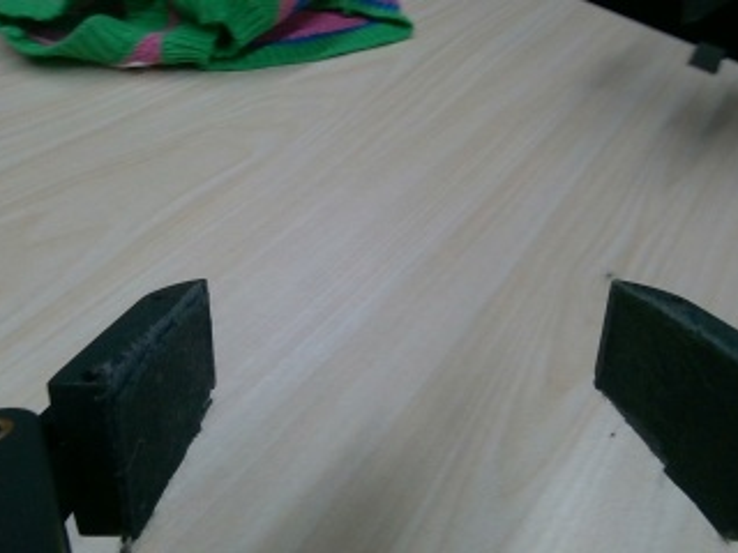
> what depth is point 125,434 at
6.6 cm
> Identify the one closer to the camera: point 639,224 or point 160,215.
Point 160,215
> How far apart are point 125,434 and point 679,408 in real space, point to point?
8.0 cm
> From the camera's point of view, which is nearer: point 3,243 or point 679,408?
Point 679,408
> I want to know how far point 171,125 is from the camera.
23.3 cm
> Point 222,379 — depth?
15.9 cm
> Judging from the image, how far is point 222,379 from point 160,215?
7.8 cm
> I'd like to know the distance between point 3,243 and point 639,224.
26.9 cm
